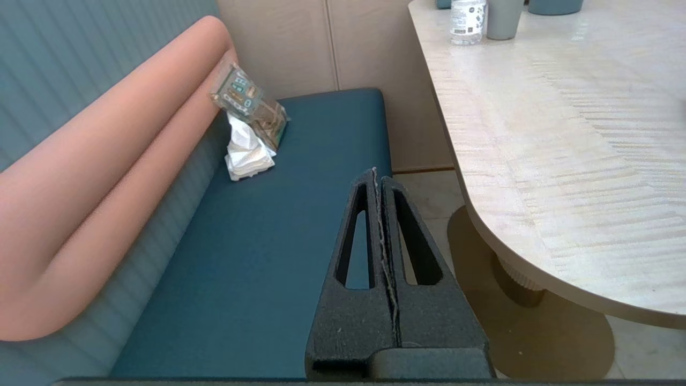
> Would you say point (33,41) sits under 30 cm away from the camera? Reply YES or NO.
NO.
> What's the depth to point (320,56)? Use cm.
Approximately 134.8 cm.
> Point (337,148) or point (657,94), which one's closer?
Point (657,94).
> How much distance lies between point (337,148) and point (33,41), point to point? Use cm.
Approximately 71.6 cm.
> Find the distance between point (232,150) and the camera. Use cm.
Approximately 101.1 cm.
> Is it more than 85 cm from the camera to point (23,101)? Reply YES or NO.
NO.
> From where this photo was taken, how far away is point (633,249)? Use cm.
Approximately 30.7 cm.
